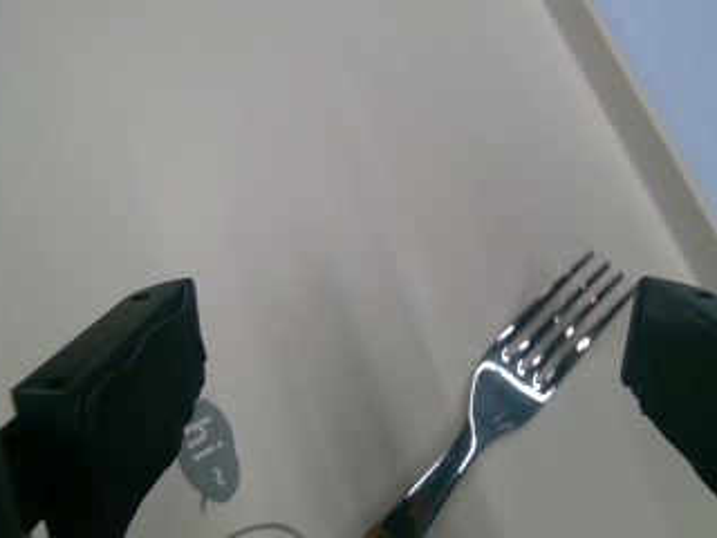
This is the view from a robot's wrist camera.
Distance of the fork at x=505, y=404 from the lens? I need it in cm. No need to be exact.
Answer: Approximately 16 centimetres
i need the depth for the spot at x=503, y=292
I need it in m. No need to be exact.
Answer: Approximately 0.17 metres
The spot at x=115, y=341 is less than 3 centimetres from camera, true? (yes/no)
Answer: No
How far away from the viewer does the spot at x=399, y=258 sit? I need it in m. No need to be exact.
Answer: Approximately 0.17 metres
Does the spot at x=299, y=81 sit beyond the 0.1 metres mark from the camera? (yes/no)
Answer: Yes
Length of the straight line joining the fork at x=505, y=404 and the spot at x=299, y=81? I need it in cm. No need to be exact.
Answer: Approximately 14 centimetres
